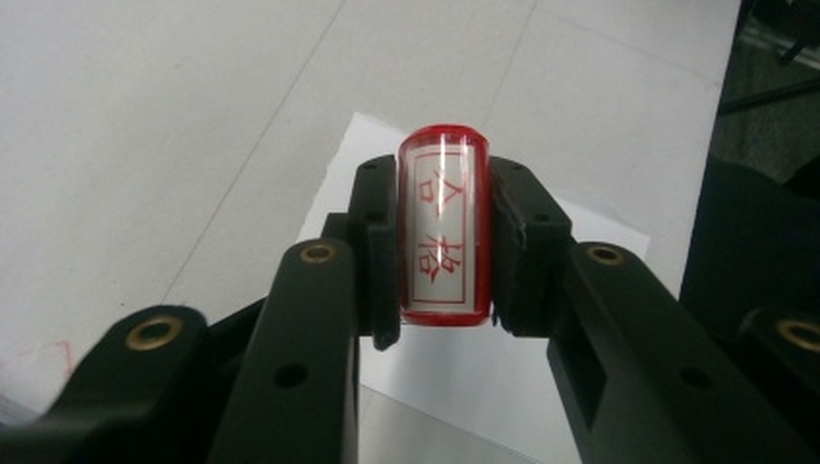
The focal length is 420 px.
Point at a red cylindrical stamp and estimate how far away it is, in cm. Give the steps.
Pixel: (441, 151)
Edge pixels: (444, 124), (444, 325)
Apparent size = 325 − 124 = 201 px
Physical size ≈ 4.8 cm
Distance = focal length × physical size ÷ apparent size = 420 × 4.8 ÷ 201 = 10.0 cm
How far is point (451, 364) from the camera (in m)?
0.169
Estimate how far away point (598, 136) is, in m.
0.205
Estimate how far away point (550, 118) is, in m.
0.206
